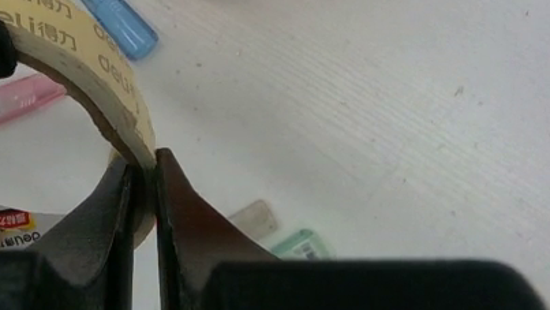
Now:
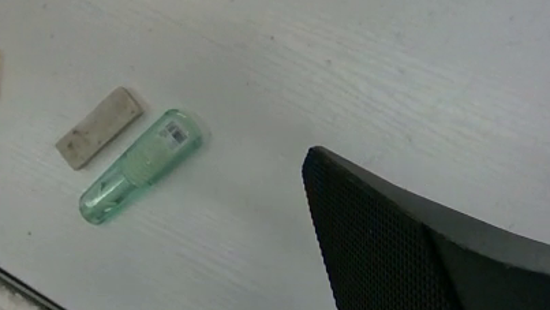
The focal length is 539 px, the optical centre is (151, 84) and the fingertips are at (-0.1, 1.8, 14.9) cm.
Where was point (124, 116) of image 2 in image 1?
[262, 229]
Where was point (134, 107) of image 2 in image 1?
[272, 222]
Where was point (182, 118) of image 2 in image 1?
[316, 240]
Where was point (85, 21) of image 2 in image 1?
[232, 131]
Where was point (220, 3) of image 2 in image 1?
[360, 140]
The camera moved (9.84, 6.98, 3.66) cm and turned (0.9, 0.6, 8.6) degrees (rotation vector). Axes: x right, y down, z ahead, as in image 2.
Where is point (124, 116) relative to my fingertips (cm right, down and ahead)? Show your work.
In image 1: (262, 229)
Lens distortion: small
With the camera's turn undone = (262, 229) rotated by (-0.9, -0.6, -8.6) degrees = (278, 220)
Shift in x = 278 - 124 = 154 px
Pixels from centre = 278 - 151 = 127 px
Depth = (focal length × move right - pixels from centre × move ahead) / shift = (539 × 9.84 - 127 × 3.66) / 154 = (5303.76 - 464.82) / 154 = 4838.94 / 154 = 31.4 cm
Right of the camera = (x - centre x) × depth / focal length = (124 - 151) × 31.4 / 539 = -1.6 cm
Down from the camera = (y - centre y) × depth / focal length = (116 - 84) × 31.4 / 539 = 1.9 cm
From the fingertips = (right, down, depth) - fingertips = (-1.6, 1.9, 31.4) - (-0.1, 1.8, 14.9) = (-1.5, 0.1, 16.5) cm
Between the fingers? no
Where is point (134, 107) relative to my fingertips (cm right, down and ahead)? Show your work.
In image 1: (272, 222)
Lens distortion: small
With the camera's turn undone = (272, 222) rotated by (-0.9, -0.6, -8.6) degrees = (286, 211)
Shift in x = 286 - 134 = 152 px
Pixels from centre = 286 - 151 = 135 px
Depth = (focal length × move right - pixels from centre × move ahead) / shift = (539 × 9.84 - 135 × 3.66) / 152 = (5303.76 - 494.1) / 152 = 4809.66 / 152 = 31.6 cm
Right of the camera = (x - centre x) × depth / focal length = (134 - 151) × 31.6 / 539 = -1.0 cm
Down from the camera = (y - centre y) × depth / focal length = (107 - 84) × 31.6 / 539 = 1.3 cm
From the fingertips = (right, down, depth) - fingertips = (-1.0, 1.3, 31.6) - (-0.1, 1.8, 14.9) = (-0.9, -0.5, 16.7) cm
Between the fingers? no
